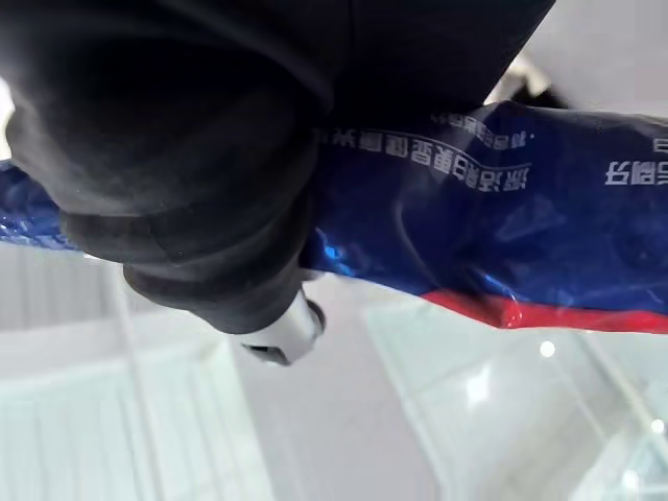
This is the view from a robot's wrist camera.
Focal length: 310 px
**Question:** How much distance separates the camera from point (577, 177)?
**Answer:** 86 mm

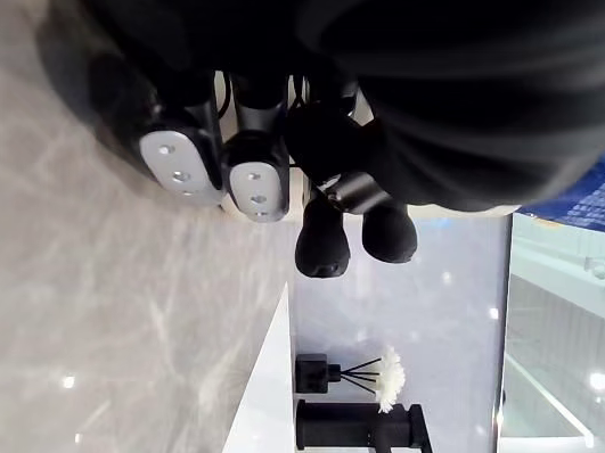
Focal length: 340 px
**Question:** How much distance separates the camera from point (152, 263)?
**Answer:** 102 mm

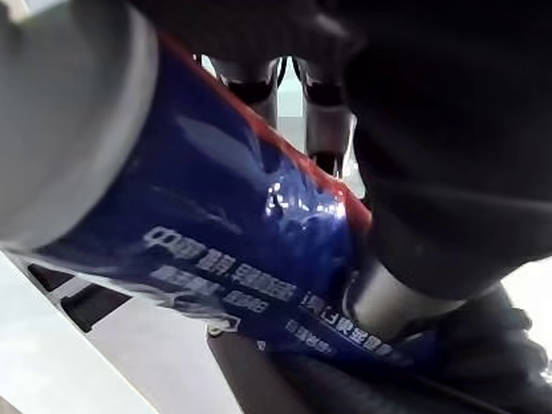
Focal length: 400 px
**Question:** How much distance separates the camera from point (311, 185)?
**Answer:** 97 mm

